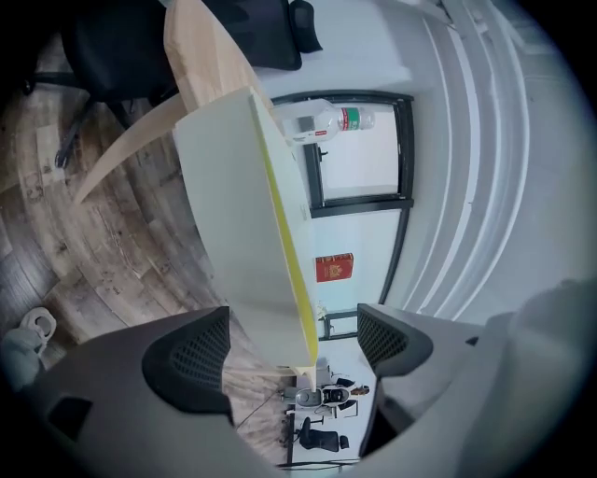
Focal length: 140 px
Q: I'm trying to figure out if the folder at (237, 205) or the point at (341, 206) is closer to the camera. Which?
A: The folder at (237, 205) is nearer.
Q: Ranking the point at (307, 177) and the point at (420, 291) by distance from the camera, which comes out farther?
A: The point at (420, 291).
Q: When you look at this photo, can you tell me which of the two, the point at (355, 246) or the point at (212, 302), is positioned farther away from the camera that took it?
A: The point at (355, 246) is farther.
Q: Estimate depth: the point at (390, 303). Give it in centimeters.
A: Looks like 166.0 cm.
